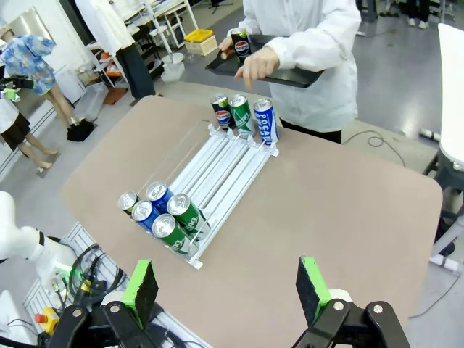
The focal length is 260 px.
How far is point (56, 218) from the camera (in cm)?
212.0
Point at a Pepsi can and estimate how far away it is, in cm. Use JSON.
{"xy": [220, 101], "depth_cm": 73.1}
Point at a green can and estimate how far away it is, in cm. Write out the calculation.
Location: (167, 228)
Edges: (167, 243), (183, 228)
Span in pixels = √((183 − 167)² + (243 − 228)²) = 22 px
Actual span ≈ 4.5 cm
Distance from the camera = focal length × actual span ÷ span in pixels = 260 × 4.5 ÷ 22 = 53.2 cm
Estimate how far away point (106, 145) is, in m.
0.975
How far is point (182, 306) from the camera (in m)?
0.541
